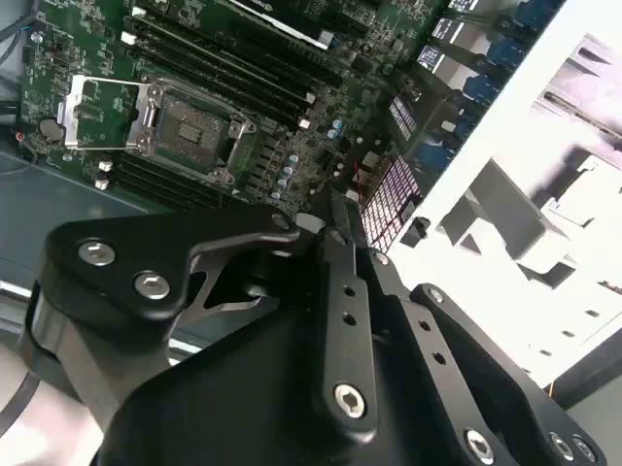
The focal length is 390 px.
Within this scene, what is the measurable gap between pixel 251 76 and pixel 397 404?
29.6cm

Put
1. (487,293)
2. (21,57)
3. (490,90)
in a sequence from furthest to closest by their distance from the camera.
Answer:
(487,293) → (21,57) → (490,90)

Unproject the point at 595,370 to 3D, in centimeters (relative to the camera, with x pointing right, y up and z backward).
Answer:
(129.1, -63.1, -171.8)

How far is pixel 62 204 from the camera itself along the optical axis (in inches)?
13.28

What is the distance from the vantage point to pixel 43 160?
363mm

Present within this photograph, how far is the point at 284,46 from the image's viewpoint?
303mm

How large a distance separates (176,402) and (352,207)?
0.111 meters

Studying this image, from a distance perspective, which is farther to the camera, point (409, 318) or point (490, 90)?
point (490, 90)

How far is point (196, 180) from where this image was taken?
36.9 cm

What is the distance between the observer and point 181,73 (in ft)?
1.035

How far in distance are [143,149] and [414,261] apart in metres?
0.301

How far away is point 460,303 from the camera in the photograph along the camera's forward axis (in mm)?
458

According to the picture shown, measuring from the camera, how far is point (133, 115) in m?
0.338

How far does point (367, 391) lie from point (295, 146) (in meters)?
0.302

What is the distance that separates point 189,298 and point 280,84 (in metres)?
0.262

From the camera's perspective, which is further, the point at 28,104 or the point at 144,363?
the point at 28,104

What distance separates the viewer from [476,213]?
1.160ft

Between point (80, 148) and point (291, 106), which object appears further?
point (80, 148)

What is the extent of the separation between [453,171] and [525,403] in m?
0.130

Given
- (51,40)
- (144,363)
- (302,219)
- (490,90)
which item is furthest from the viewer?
(51,40)

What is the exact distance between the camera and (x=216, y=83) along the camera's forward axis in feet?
1.045

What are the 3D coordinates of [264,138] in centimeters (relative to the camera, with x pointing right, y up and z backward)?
(-4.0, 8.3, -34.6)

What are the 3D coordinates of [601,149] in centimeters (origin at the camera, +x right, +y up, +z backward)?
(26.7, 7.4, -34.8)
